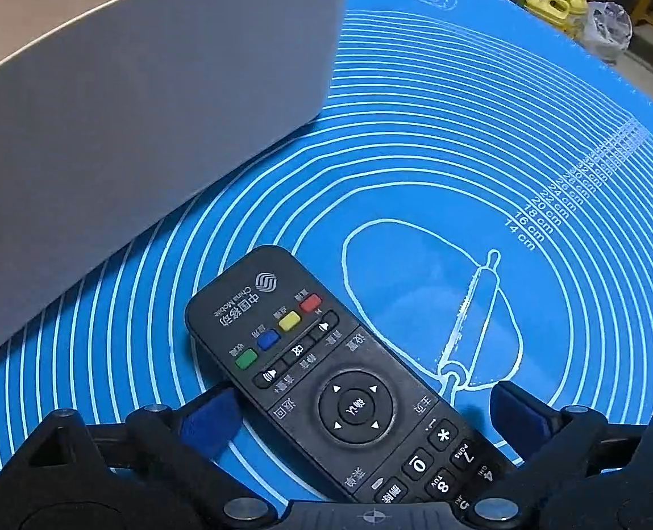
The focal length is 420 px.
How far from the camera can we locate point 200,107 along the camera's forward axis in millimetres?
155

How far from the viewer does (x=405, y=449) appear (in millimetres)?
132

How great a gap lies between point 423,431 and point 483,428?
3.6 cm

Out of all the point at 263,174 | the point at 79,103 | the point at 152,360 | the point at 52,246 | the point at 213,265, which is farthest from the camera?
the point at 263,174

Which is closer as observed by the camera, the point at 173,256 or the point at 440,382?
the point at 440,382

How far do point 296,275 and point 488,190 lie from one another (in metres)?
0.126

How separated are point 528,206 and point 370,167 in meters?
0.091

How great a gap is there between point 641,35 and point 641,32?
0.147 feet

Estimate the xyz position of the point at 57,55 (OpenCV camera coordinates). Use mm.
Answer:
(-77, -59, 90)

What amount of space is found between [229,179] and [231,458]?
0.446 feet

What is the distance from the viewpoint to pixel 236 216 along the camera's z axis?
0.202m

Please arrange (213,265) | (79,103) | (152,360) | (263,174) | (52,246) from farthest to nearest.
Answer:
(263,174)
(213,265)
(152,360)
(52,246)
(79,103)

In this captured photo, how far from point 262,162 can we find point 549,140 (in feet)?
0.620

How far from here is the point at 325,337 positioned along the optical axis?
0.490ft

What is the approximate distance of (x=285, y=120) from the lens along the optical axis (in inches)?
8.16

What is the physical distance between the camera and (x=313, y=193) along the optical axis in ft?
0.695

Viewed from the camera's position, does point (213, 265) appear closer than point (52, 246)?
No

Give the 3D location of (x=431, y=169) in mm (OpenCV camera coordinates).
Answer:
(57, -53, 226)

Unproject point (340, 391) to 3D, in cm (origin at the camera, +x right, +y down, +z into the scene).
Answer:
(0.4, 4.3, 14.0)

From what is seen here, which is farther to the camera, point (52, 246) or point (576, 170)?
point (576, 170)

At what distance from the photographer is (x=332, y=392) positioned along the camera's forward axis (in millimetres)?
140

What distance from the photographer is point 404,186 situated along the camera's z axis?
21.8cm

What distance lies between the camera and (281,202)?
20.8cm
